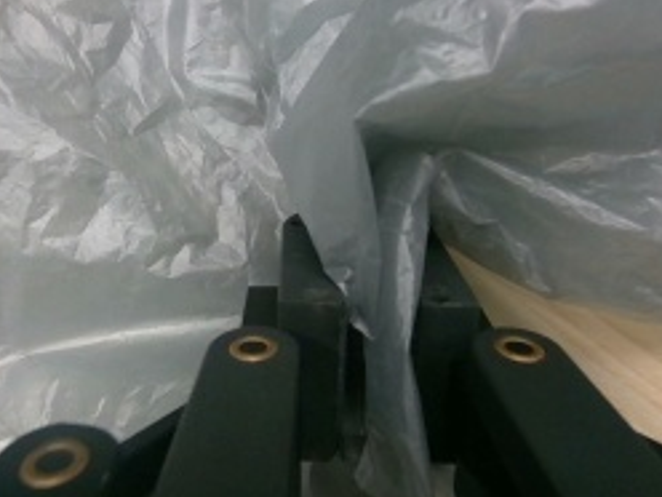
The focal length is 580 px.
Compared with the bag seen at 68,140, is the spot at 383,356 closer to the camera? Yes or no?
yes
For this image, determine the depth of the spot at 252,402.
6.6 centimeters
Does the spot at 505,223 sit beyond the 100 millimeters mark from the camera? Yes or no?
yes
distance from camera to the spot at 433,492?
8.6 centimeters
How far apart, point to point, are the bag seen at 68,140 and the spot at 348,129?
10.8 centimeters
